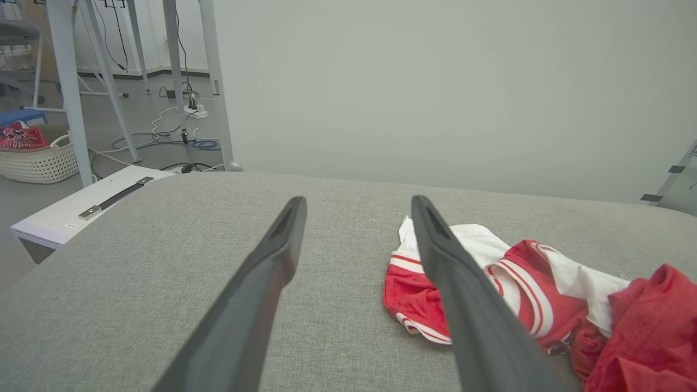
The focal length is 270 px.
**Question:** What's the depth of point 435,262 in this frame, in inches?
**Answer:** 3.1 in.

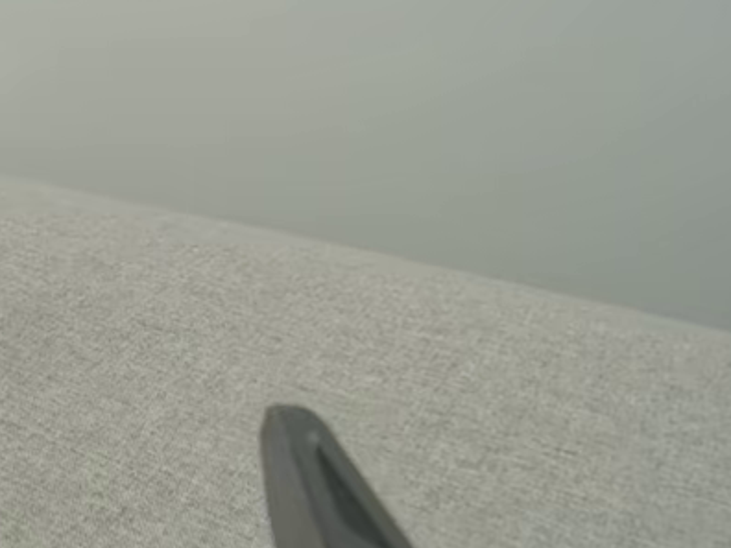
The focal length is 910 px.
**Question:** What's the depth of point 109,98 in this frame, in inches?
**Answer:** 23.7 in.

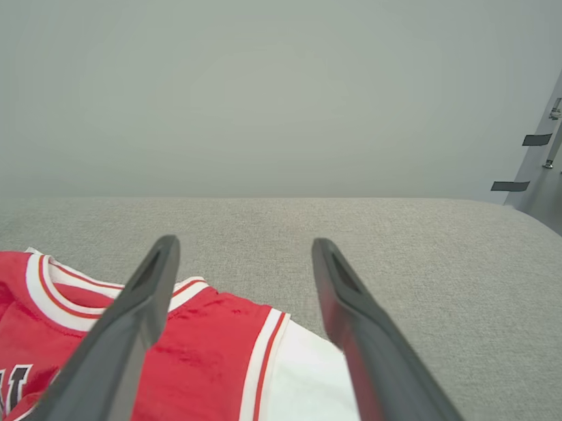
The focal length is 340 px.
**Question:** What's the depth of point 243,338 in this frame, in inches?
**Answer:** 9.7 in.

